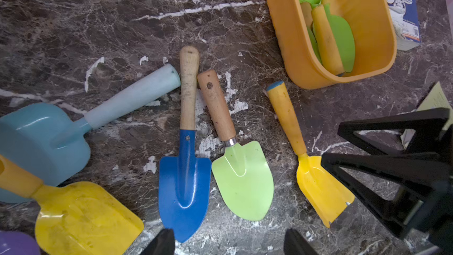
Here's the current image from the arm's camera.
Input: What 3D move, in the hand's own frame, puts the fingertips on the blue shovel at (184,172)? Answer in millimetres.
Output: Left by 52 millimetres, then down by 41 millimetres, then forward by 109 millimetres.
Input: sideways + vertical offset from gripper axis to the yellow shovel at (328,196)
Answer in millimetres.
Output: Right by 147 millimetres, then down by 101 millimetres.
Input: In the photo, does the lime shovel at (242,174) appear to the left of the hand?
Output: No.
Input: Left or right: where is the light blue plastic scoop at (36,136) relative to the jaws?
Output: Left.
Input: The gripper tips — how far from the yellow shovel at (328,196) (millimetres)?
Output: About 223 millimetres.
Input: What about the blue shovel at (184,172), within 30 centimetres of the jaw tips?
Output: Yes.
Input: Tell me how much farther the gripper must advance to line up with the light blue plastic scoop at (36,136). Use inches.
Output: About 4 inches.
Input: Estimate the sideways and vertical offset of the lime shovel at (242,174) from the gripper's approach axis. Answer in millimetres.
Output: Right by 19 millimetres, then down by 59 millimetres.
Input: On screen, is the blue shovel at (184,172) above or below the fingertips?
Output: Above.
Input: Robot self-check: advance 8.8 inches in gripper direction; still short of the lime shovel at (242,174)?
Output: No.
